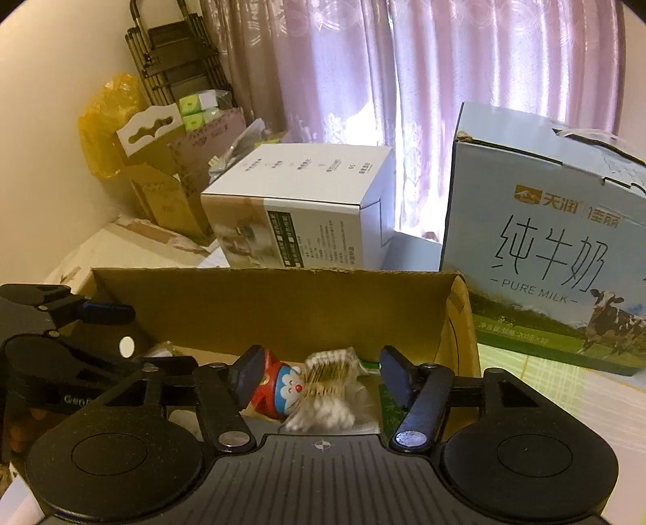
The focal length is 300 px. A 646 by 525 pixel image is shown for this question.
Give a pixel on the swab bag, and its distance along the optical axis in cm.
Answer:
(327,388), 20.0 cm

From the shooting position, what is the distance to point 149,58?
0.977 metres

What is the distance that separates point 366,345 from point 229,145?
0.986 meters

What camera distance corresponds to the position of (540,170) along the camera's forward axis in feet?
0.444

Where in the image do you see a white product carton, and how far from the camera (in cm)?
[299,214], 25.8 cm

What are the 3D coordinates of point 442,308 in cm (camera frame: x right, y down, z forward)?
(8.0, 1.9, 19.1)

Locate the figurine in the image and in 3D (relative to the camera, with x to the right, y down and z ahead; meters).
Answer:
(279, 390), at (-0.031, 0.078, 0.203)

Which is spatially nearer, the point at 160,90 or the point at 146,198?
the point at 146,198

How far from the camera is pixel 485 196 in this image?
0.168 metres

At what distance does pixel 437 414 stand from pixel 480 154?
0.151 metres

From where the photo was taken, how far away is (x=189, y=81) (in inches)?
47.82

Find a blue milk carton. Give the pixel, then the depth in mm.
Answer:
[545,250], 168 mm

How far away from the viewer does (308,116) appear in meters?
1.242

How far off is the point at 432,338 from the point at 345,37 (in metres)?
1.201

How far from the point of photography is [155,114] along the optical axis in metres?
0.995

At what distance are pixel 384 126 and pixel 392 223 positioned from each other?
916 mm

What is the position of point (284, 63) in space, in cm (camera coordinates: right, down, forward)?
(-17.4, -97.6, 109.9)

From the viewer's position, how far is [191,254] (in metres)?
0.907

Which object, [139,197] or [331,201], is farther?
[139,197]

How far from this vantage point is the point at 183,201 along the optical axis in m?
0.882

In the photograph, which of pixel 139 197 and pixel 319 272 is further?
pixel 139 197
